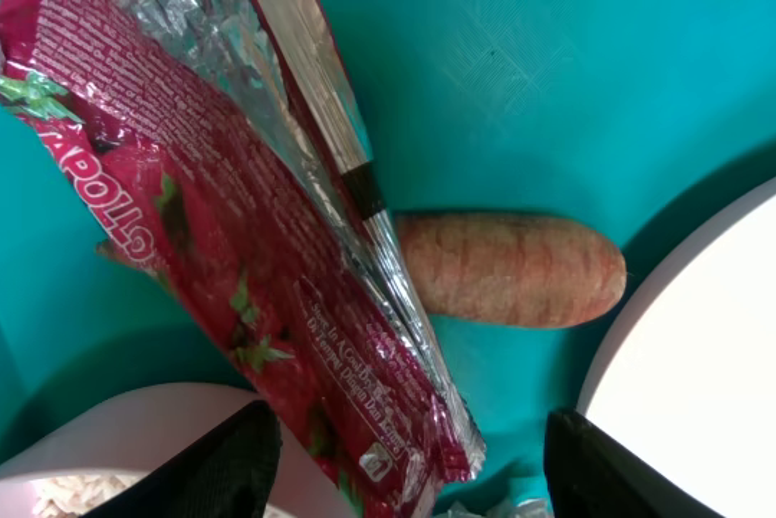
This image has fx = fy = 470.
Prompt: For the gripper to line up with the teal tray at pixel <605, 112>, what vertical move in the gripper's own frame is needed? Round it.
Response: 5cm up

Prompt: How far is the fingertip position from the wrapper at pixel <180, 95>? Round it.
Response: about 8cm

Prompt: In the direction the gripper is pointing, how far off is the teal tray at pixel <605, 112>? Round it.
Response: about 5cm

Prompt: Would the gripper have to move left or right to meet the teal tray at pixel <605, 112>?
Response: right

